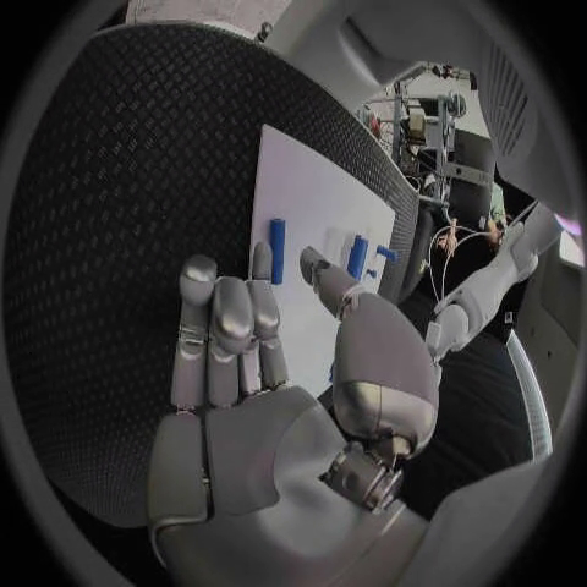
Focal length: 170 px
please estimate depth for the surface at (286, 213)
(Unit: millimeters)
It's roughly 159 millimeters from the lens.
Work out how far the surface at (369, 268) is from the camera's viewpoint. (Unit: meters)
Depth: 0.322 meters.
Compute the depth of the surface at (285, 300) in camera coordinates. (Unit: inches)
I'd say 7.7 inches.
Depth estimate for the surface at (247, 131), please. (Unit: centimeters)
It's 11.1 centimeters away.
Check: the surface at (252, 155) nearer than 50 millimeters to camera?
No
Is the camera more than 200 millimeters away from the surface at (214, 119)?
No
